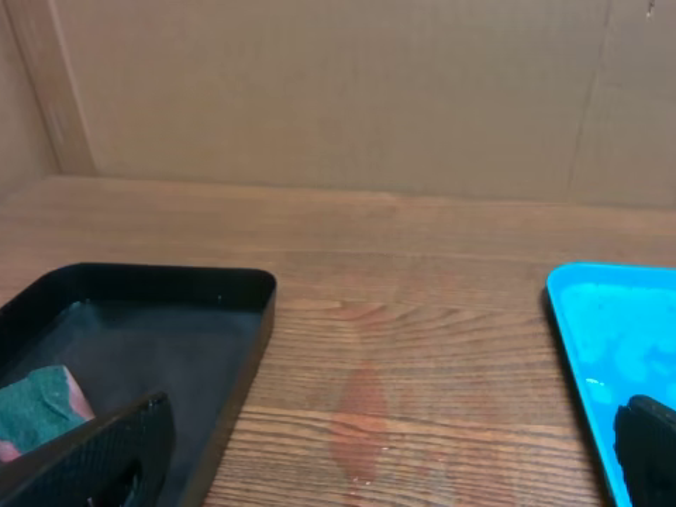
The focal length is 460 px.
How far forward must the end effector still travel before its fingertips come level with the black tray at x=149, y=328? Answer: About 0.227 metres.
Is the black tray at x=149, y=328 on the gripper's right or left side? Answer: Left, as far as I can tell.
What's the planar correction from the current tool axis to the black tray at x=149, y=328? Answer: Move 0.195 metres to the left and 0.139 metres down.
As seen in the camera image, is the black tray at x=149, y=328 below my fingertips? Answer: No.
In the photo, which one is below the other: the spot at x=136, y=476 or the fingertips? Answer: In the photo, the spot at x=136, y=476 is below the fingertips.
